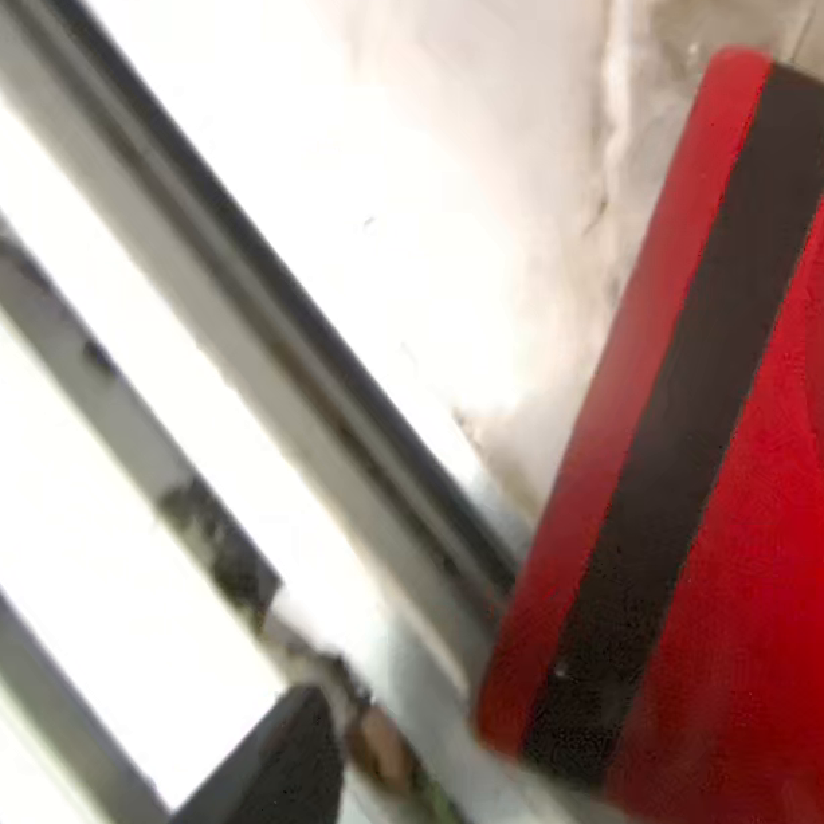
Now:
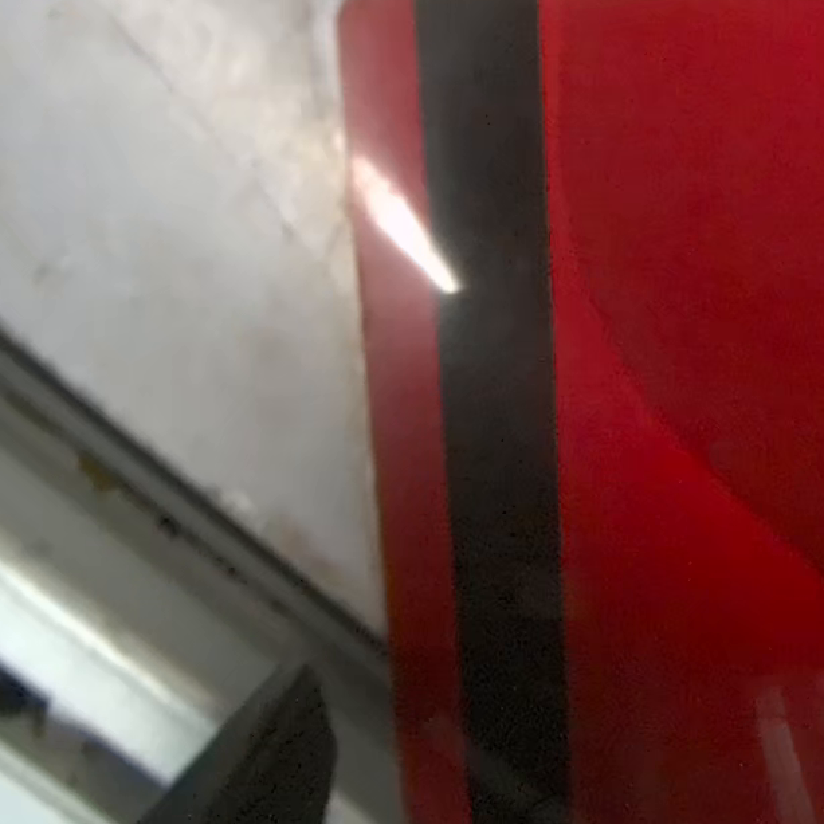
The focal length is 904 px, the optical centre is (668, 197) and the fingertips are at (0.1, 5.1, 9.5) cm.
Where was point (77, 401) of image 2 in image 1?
[339, 360]
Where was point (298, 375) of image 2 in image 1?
[541, 328]
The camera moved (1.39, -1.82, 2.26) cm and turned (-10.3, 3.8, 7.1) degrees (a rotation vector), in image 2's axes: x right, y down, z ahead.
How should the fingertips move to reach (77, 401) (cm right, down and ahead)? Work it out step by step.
In image 1: (339, 360)
Lens distortion: small
With the camera's turn undone = (339, 360) rotated by (10.3, -3.8, -7.1) degrees = (290, 241)
Shift in x = 290 − 77 = 213 px
Pixels from centre = 290 − 668 = -378 px
Depth = (focal length × move right − pixels from centre × move ahead) / shift = (904 × 1.39 − (-378) × 2.26) / 213 = (1256.56 − (-854.28)) / 213 = 2110.84 / 213 = 9.9 cm
Right of the camera = (x − centre x) × depth / focal length = (77 − 668) × 9.9 / 904 = -6.5 cm
Down from the camera = (y − centre y) × depth / focal length = (401 − 197) × 9.9 / 904 = 2.2 cm
From the fingertips = (right, down, depth) − fingertips = (-6.5, 2.2, 9.9) − (0.1, 5.1, 9.5) = (-6.6, -2.9, 0.4) cm
Is that point where the fingertips would close? no
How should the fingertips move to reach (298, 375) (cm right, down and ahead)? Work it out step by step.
In image 1: (541, 328)
Lens distortion: small
With the camera's turn undone = (541, 328) rotated by (10.3, -3.8, -7.1) degrees = (488, 184)
Shift in y = 184 − 375 = -191 px
Pixels from centre = 184 − 197 = -13 px
Depth = (focal length × move down − pixels from centre × move ahead) / shift = (904 × (-1.82) − (-13) × 2.26) / (-191) = (-1645.28 − (-29.38)) / (-191) = -1615.9 / (-191) = 8.5 cm
Right of the camera = (x − centre x) × depth / focal length = (298 − 668) × 8.5 / 904 = -3.5 cm
Down from the camera = (y − centre y) × depth / focal length = (375 − 197) × 8.5 / 904 = 1.7 cm
From the fingertips = (right, down, depth) − fingertips = (-3.5, 1.7, 8.5) − (0.1, 5.1, 9.5) = (-3.6, -3.4, -1.0) cm
Is that point where the fingertips would close? no
